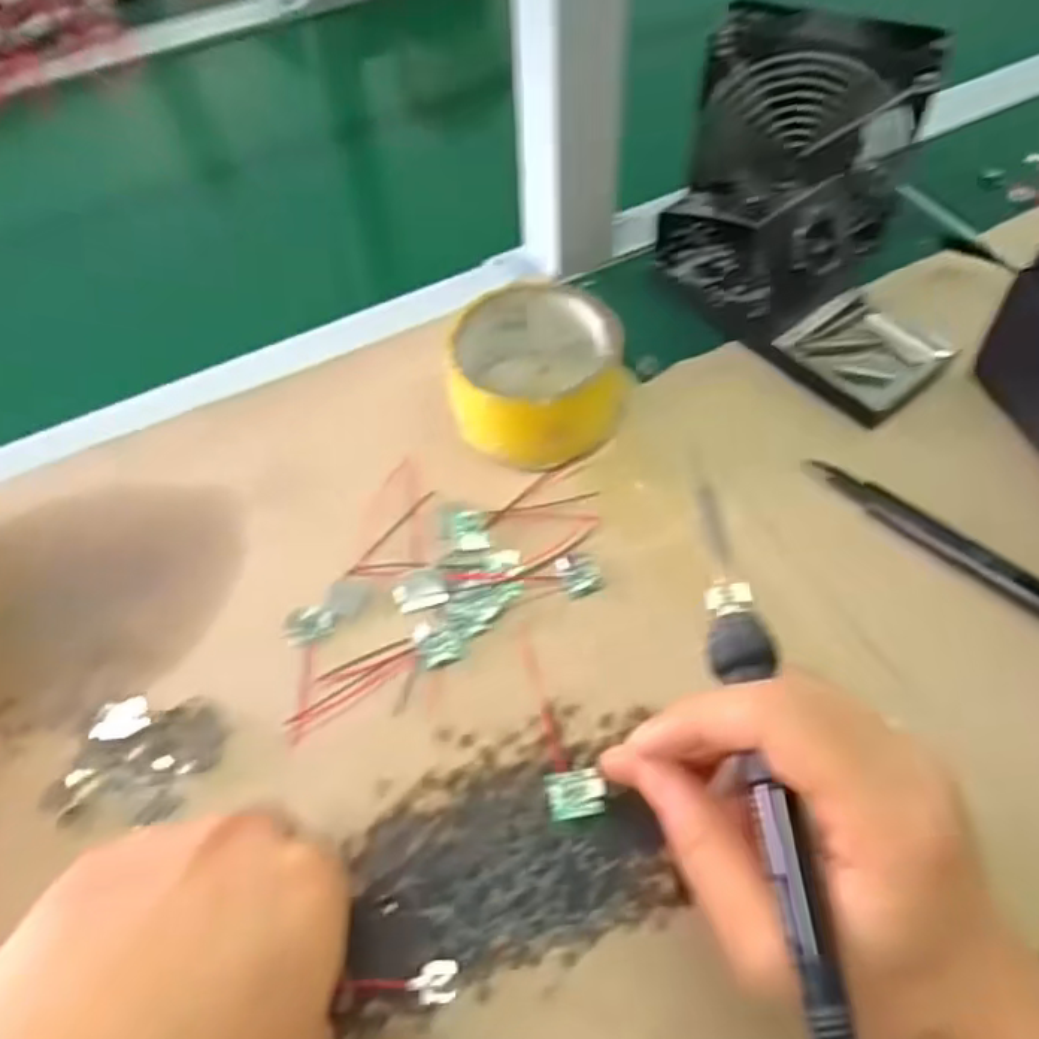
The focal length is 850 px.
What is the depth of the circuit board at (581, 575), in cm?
39.0
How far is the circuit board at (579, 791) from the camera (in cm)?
33.4
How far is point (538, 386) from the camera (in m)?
0.409
